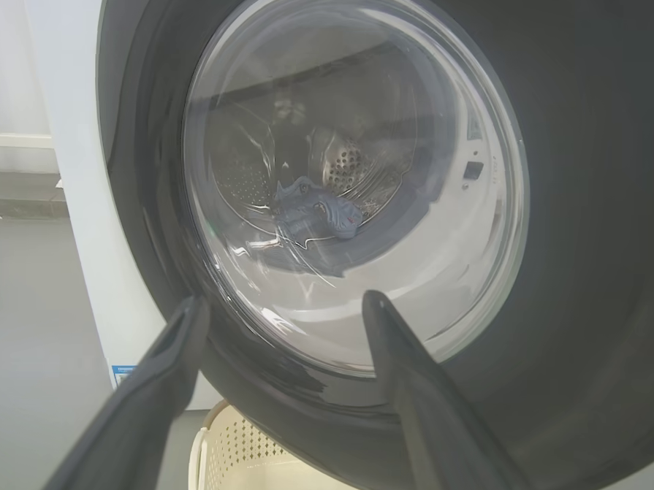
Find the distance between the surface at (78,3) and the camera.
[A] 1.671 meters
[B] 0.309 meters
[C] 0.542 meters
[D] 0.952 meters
B

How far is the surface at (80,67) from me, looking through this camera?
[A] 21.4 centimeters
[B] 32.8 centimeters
B

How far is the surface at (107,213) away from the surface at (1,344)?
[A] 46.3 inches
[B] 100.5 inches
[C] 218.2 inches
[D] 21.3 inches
D

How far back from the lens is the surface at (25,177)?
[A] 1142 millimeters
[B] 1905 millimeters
A

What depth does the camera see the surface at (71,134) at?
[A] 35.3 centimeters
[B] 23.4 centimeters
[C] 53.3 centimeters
A

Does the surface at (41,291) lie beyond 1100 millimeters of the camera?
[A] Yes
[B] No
B

